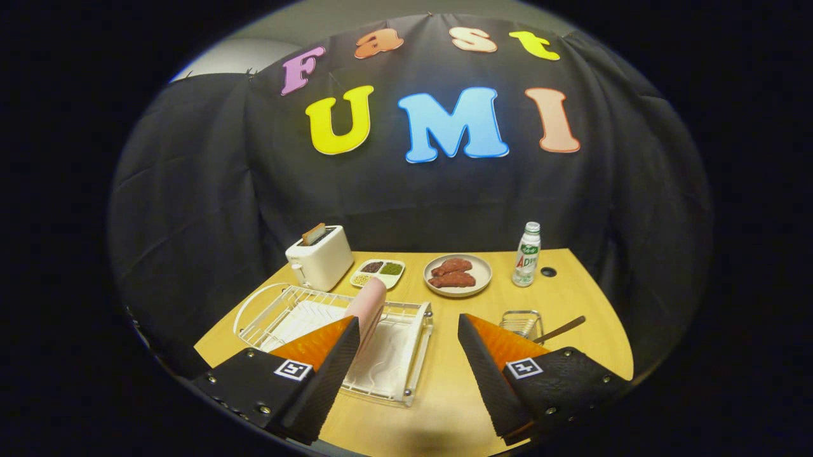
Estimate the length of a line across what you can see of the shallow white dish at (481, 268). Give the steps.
Real size ≈ 18.6 cm
Edge pixels: (423, 275), (491, 275)
Size in the image = 491 - 423 = 68 px
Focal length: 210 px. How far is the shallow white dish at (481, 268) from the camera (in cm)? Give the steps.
Depth = focal length × real size / size in the image = 210 × 18.6 / 68 = 57.4 cm
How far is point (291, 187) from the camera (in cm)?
73.5
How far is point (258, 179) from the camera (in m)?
0.740
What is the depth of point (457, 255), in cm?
62.7
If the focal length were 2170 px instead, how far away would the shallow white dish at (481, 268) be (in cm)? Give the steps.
Depth = focal length × real size / size in the image = 2170 × 18.6 / 68 = 593.6 cm
